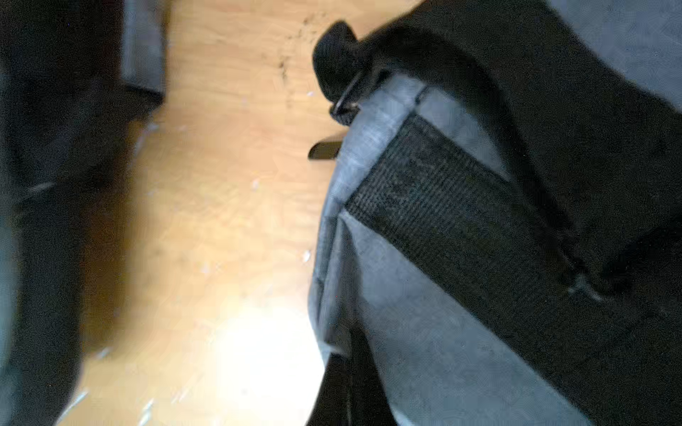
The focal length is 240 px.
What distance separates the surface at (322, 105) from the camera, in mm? 124 mm.
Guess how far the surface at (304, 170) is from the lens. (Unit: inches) Approximately 4.9 in.
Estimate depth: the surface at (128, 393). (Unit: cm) The camera is 14.1 cm from the surface at (128, 393).
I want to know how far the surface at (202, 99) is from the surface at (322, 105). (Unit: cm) Best guess: 6.9 cm.
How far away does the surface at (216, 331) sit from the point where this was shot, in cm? It's roughly 13.3 cm from the lens.
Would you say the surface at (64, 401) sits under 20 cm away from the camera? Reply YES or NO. YES
